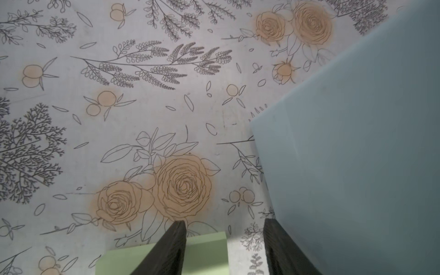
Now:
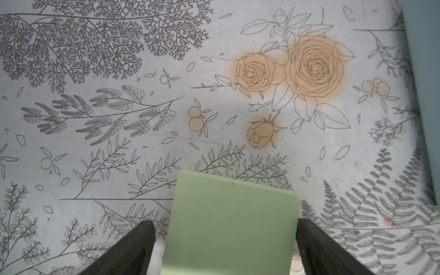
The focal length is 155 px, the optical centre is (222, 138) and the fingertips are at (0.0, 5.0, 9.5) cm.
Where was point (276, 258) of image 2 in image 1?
out of view
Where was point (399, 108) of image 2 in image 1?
[264, 212]
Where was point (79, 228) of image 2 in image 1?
out of view
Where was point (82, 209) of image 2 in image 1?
out of view
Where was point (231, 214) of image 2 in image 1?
out of view
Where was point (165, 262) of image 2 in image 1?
out of view
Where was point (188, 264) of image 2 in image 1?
out of view
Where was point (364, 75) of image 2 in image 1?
[231, 186]
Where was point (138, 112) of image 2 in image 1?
out of view
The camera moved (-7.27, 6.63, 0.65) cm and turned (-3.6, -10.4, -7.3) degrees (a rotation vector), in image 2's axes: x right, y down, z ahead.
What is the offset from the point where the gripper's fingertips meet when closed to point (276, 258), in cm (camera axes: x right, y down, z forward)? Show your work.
Same point in image 1: out of view, so can't triangulate
Depth by eye ≈ 8.6 cm
Right of the camera ≈ 3.0 cm
Down from the camera ≈ 6.3 cm
Offset = (right, down, depth) - fingertips = (3.0, 6.3, 8.6) - (0.0, 5.0, 9.5) = (3.0, 1.3, -0.9) cm
Between the fingers? maybe
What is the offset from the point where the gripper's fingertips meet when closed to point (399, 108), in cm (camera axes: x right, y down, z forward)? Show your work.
Same point in image 1: (264, 212)
Lens distortion: small
With the camera's turn undone = (264, 212) rotated by (3.6, 10.4, 7.3) degrees = (284, 211)
Disparity in x = 284 - 399 = -115 px
Pixels from centre = 284 - 222 = 62 px
Depth = (focal length × move right - pixels from centre × move ahead) / disparity = (155 × (-7.27) - 62 × 0.65) / (-115) = (-1126.85 - 40.3) / (-115) = -1167.15 / (-115) = 10.1 cm
Right of the camera ≈ 11.6 cm
Down from the camera ≈ -1.8 cm
Offset = (right, down, depth) - fingertips = (11.6, -1.8, 10.1) - (0.0, 5.0, 9.5) = (11.6, -6.8, 0.6) cm
Between the fingers? no
